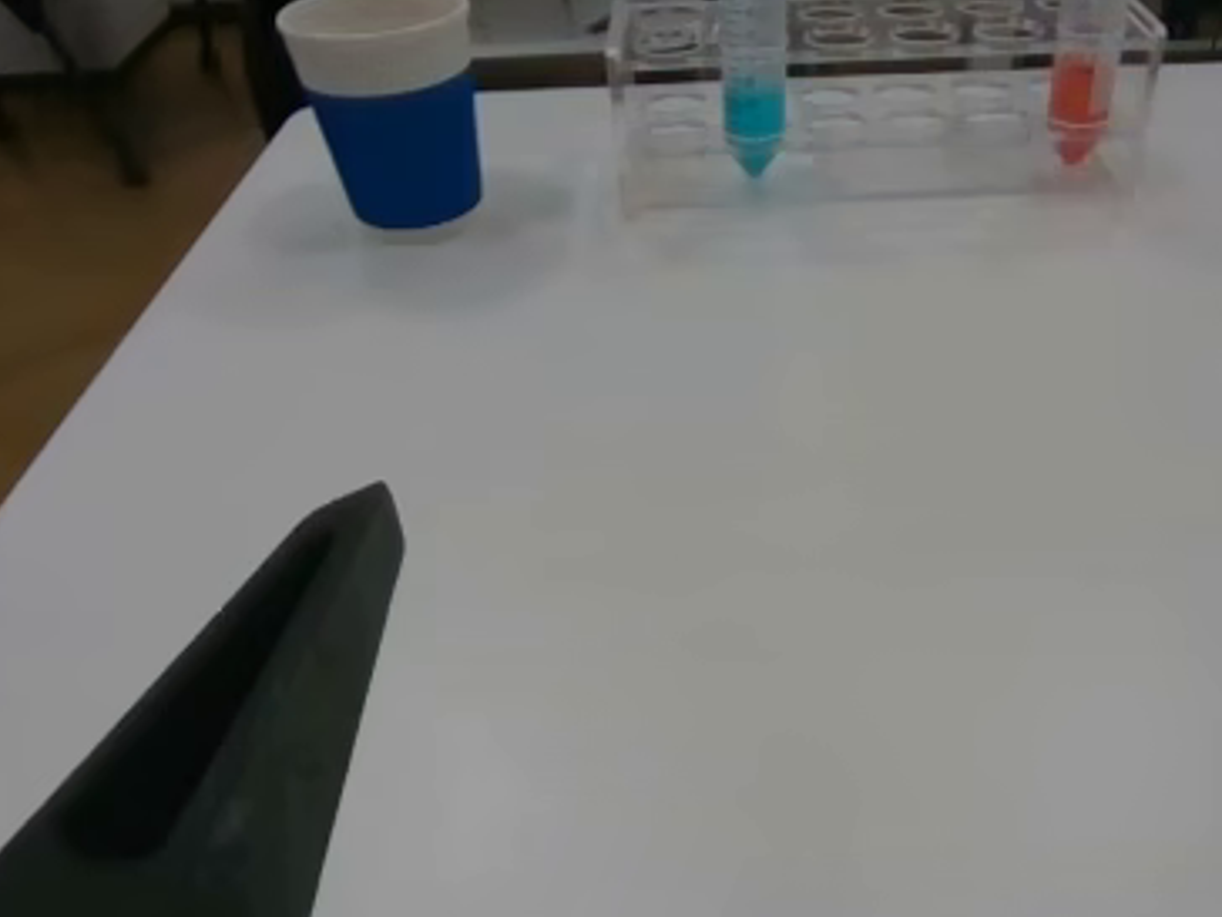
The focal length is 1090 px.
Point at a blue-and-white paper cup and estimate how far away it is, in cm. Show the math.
Location: (411, 149)
Opposite edges: (313, 110), (470, 99)
Size in pixels = √((470 − 313)² + (110 − 99)²) = 157 px
Actual size ≈ 6.5 cm
Distance = focal length × actual size / size in pixels = 1090 × 6.5 / 157 = 45.1 cm
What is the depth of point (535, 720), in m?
0.288
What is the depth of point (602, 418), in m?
0.386
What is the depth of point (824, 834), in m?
0.261
